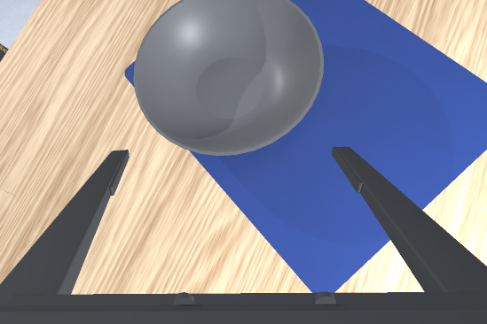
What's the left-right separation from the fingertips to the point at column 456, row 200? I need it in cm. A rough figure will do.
22 to the right

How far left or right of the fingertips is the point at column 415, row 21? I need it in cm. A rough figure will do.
22 to the right

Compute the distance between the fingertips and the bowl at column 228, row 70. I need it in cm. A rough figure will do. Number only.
22

